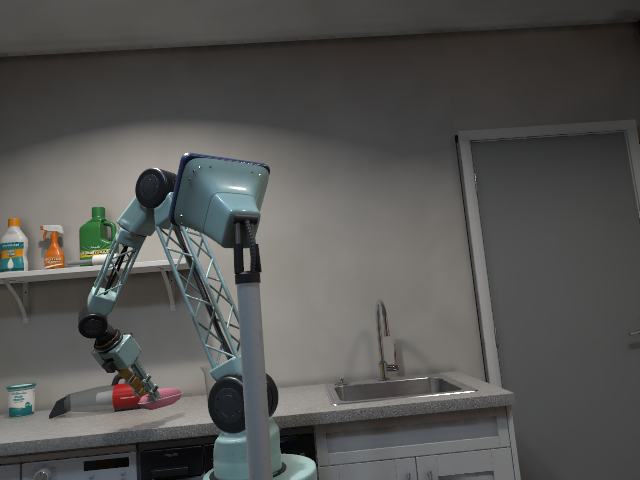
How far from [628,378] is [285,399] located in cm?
160.7

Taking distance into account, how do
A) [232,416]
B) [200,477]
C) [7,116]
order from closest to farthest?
[232,416] < [200,477] < [7,116]

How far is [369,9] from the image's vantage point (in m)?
2.315

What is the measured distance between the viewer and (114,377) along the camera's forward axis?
2.065 meters

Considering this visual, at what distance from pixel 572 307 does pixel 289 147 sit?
1.548m

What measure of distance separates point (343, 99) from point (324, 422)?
155.1 centimetres

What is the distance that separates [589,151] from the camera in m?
2.470

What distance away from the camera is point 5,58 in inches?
96.21

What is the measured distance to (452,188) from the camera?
2457mm

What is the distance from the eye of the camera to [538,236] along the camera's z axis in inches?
94.39

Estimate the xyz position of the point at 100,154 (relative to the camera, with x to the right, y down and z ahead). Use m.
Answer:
(-1.053, -0.410, 2.399)

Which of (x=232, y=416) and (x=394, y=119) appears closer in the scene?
(x=232, y=416)

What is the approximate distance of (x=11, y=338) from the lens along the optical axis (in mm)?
2262

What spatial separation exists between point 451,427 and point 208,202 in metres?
1.180

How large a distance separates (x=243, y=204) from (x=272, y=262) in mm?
1205

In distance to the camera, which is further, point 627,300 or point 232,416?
point 627,300

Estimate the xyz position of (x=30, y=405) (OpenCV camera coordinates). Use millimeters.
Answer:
(-1225, 700, 2115)

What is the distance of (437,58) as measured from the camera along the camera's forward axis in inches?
100.36

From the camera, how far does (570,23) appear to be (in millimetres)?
2590

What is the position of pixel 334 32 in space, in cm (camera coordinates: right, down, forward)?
(7.2, -103.0, 248.3)

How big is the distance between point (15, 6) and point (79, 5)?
0.254m

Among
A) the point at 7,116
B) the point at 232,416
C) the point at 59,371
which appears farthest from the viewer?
the point at 7,116

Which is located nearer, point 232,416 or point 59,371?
point 232,416
